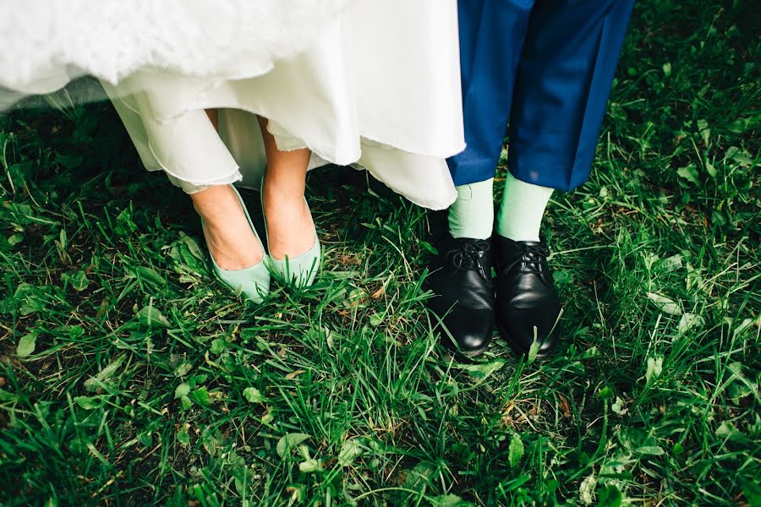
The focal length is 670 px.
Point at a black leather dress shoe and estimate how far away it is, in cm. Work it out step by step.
Location: (464, 293)
Edge pixels: (460, 238), (468, 355)
Size in the image = √((468 − 460)² + (355 − 238)²) = 117 px
Physical size ≈ 18.8 cm
Depth = focal length × physical size ÷ size in the image = 670 × 18.8 ÷ 117 = 107.7 cm
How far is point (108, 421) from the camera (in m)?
0.941
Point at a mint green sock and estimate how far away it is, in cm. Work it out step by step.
Location: (522, 209)
Edge pixels: (515, 240), (528, 183)
Size in the image = √((528 − 515)² + (240 − 183)²) = 58 px
Physical size ≈ 9.6 cm
Depth = focal length × physical size ÷ size in the image = 670 × 9.6 ÷ 58 = 110.9 cm
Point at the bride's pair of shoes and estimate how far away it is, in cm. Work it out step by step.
Location: (269, 267)
Edge pixels: (214, 270), (319, 264)
Size in the image = √((319 − 214)² + (270 − 264)²) = 105 px
Physical size ≈ 16.7 cm
Depth = focal length × physical size ÷ size in the image = 670 × 16.7 ÷ 105 = 106.6 cm
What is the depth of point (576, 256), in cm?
118.1
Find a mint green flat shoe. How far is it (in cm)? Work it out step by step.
Location: (249, 275)
Edge pixels: (230, 185), (252, 302)
Size in the image = √((252 − 230)² + (302 − 185)²) = 119 px
Physical size ≈ 18.9 cm
Depth = focal length × physical size ÷ size in the image = 670 × 18.9 ÷ 119 = 106.4 cm
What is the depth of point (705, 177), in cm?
128.6
